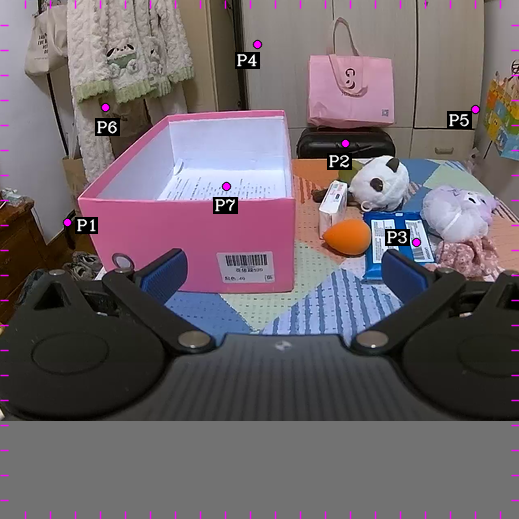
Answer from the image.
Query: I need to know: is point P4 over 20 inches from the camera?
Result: Yes
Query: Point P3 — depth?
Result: 12.2 inches
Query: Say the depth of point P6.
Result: 35.1 inches
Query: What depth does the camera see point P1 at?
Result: 54.1 inches
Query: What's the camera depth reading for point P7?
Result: 19.2 inches
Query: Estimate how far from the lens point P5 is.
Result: 41.7 inches
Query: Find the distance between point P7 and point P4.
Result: 32.1 inches
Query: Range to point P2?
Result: 39.7 inches
